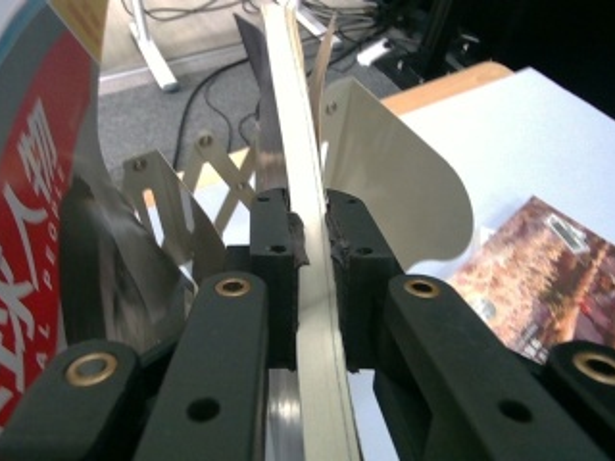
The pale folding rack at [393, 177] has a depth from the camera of 297mm.
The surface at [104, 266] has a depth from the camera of 198mm.
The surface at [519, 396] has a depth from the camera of 54mm.
